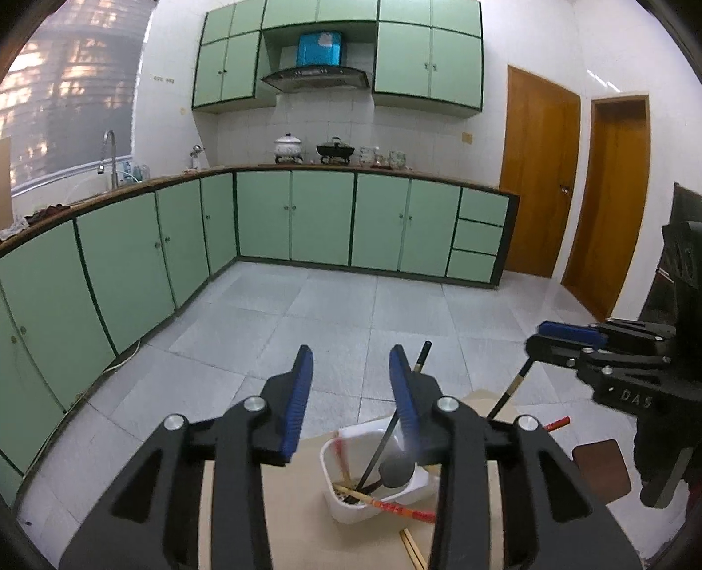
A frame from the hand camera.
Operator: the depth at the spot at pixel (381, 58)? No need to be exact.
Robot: 143 cm
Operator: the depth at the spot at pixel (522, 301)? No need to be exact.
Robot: 186 cm
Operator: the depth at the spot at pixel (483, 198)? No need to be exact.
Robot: 170 cm
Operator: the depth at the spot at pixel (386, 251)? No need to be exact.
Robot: 199 cm
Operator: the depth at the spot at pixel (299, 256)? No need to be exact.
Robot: 212 cm
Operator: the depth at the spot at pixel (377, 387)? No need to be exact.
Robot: 109 cm
